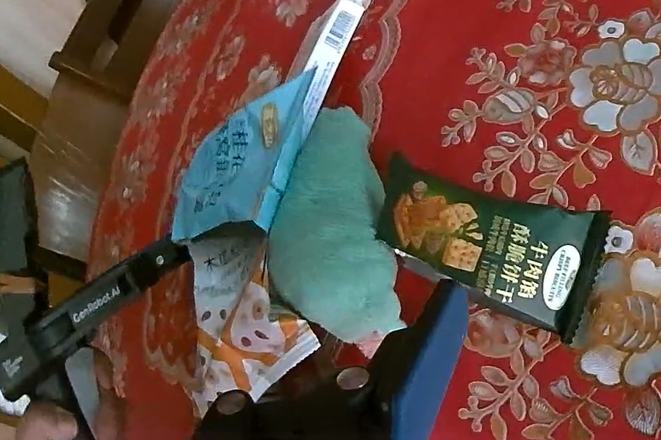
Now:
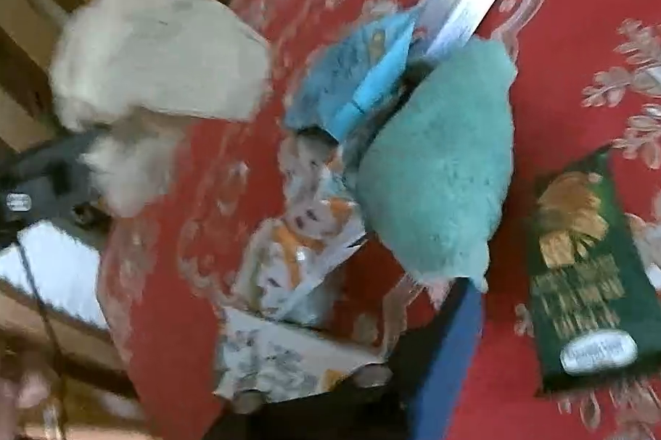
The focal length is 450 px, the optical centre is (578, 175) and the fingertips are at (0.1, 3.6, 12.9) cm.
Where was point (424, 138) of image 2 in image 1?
[311, 215]
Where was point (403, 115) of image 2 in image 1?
[288, 199]
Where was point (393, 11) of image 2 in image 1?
[275, 77]
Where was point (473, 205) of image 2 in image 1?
[371, 261]
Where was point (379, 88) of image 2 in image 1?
[289, 165]
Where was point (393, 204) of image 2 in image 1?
[298, 281]
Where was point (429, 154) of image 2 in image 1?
[320, 227]
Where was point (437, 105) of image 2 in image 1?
[313, 184]
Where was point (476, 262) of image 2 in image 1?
[390, 309]
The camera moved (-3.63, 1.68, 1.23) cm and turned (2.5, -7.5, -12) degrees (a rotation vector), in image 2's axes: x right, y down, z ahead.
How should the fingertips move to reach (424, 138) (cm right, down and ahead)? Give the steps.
Same point in image 1: (311, 215)
Lens distortion: too large to triangulate
Estimated depth ≈ 15.8 cm
Right of the camera ≈ -5.7 cm
Down from the camera ≈ -1.4 cm
Offset = (right, down, depth) - fingertips = (-5.7, -1.4, 15.8) - (0.1, 3.6, 12.9) = (-5.8, -5.0, 2.9) cm
If I closed now, would that point be between the fingertips? no
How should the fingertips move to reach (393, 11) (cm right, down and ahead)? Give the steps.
Same point in image 1: (275, 77)
Lens distortion: too large to triangulate
Estimated depth ≈ 29.6 cm
Right of the camera ≈ -13.6 cm
Down from the camera ≈ -12.2 cm
Offset = (right, down, depth) - fingertips = (-13.6, -12.2, 29.6) - (0.1, 3.6, 12.9) = (-13.7, -15.8, 16.7) cm
If I closed now, would that point be between the fingertips? no
